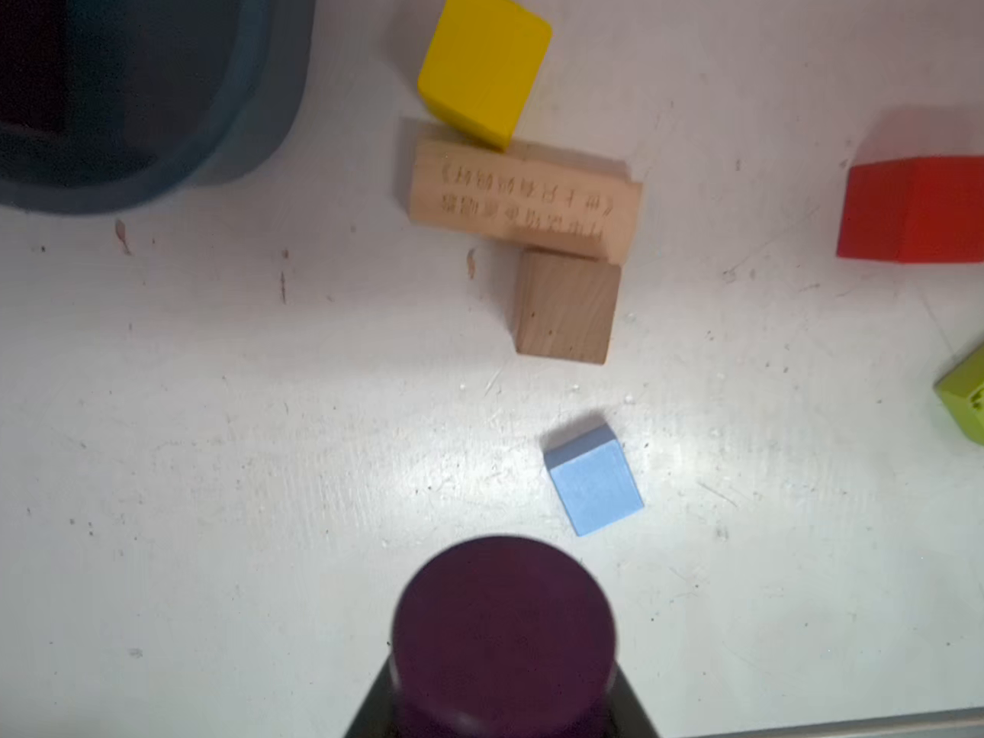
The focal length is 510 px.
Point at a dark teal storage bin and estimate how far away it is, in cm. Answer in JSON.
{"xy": [188, 13], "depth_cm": 16.0}
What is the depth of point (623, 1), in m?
0.165
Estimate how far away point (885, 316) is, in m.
0.194
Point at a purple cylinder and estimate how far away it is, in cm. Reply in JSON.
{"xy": [503, 617], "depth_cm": 6.6}
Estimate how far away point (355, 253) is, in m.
0.182
